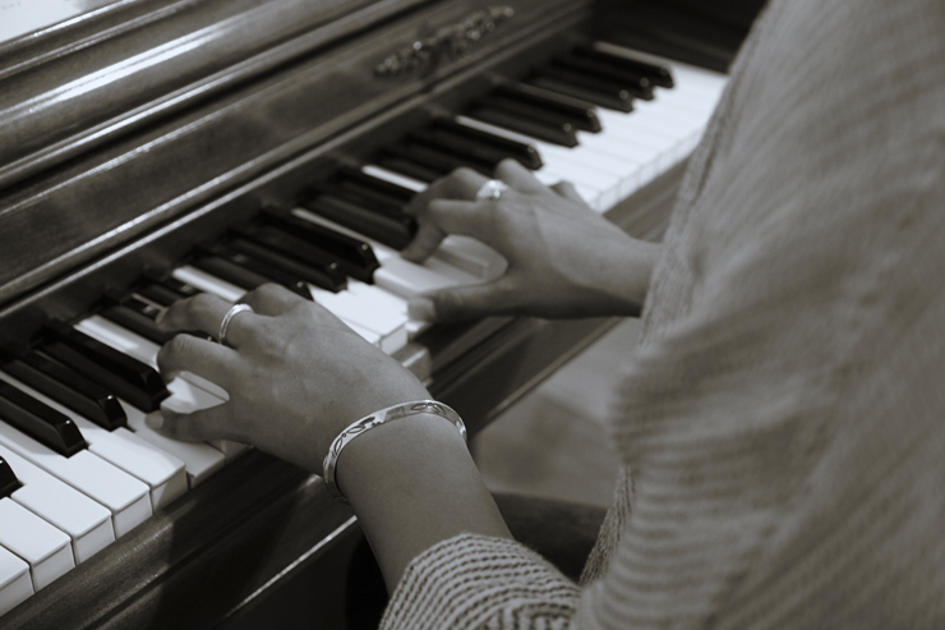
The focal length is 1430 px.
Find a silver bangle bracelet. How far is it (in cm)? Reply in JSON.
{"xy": [376, 423], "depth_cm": 67.0}
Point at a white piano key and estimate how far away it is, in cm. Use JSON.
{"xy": [400, 267], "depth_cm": 88.2}
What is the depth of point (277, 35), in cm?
88.4
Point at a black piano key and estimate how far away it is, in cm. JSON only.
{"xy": [105, 366], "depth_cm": 77.1}
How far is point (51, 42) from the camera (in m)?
0.778
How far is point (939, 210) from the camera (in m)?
0.477
